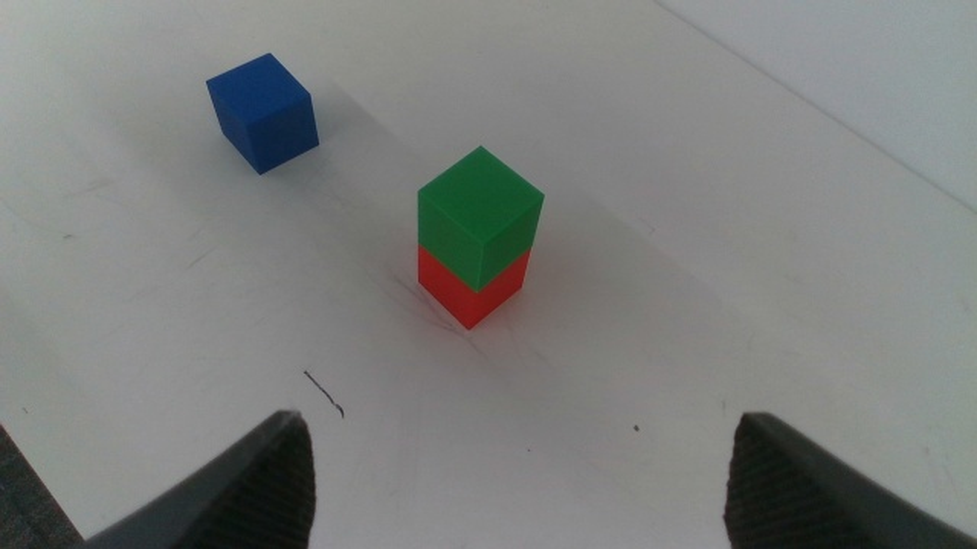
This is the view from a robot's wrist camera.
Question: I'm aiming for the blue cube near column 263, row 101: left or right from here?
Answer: left

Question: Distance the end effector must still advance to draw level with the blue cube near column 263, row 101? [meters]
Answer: roughly 0.370 metres

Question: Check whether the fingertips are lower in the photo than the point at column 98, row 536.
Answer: no

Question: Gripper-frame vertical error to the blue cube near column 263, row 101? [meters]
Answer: up: 0.018 metres

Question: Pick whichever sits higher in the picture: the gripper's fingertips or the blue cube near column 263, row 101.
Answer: the blue cube near column 263, row 101

